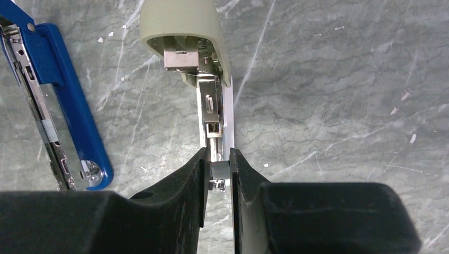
(1) How far left or right of the fingertips is the beige stapler located at column 204, row 53?
Solution: 0.005 meters left.
(2) Say whether the blue stapler located at column 69, row 116 is less than 0.34 meters from the pincer tips.
Solution: Yep.
(3) What's the distance from my viewpoint to the beige stapler located at column 204, row 53?
Solution: 0.099 meters.
